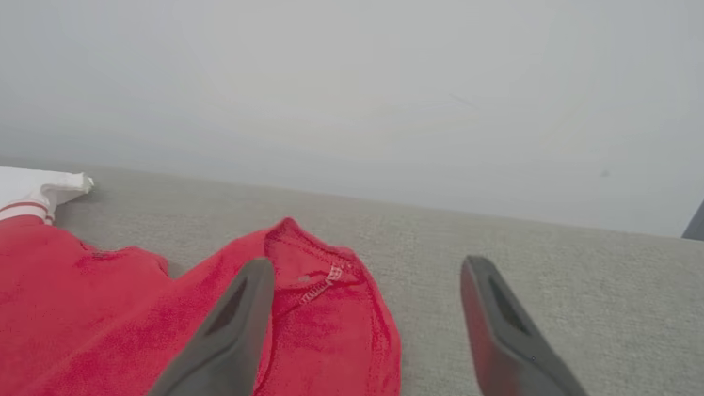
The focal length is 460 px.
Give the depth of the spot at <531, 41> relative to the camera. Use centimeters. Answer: 40.8 cm
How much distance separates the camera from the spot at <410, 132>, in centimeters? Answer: 48.2 cm
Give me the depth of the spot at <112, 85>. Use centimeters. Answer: 50.6 cm
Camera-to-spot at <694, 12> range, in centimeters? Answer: 37.0 cm
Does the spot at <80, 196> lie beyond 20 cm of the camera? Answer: yep
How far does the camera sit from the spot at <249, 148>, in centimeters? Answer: 52.8 cm
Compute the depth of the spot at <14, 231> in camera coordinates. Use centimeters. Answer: 31.3 cm
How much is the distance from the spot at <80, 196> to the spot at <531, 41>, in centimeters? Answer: 40.2 cm
